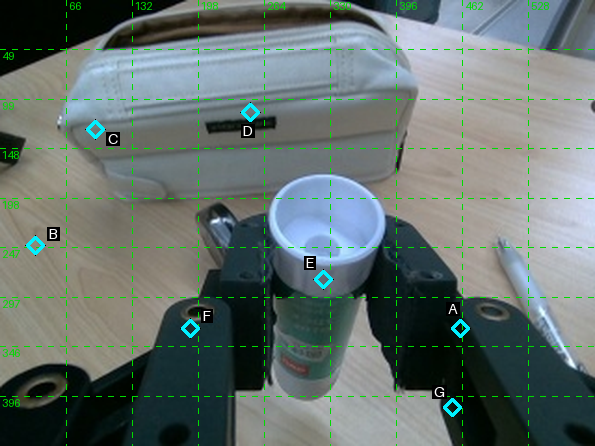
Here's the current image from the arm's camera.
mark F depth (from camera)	7 cm.
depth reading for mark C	21 cm.
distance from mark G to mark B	28 cm.
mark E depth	9 cm.
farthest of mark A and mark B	Mark B.
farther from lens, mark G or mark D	Mark D.
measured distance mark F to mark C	19 cm.
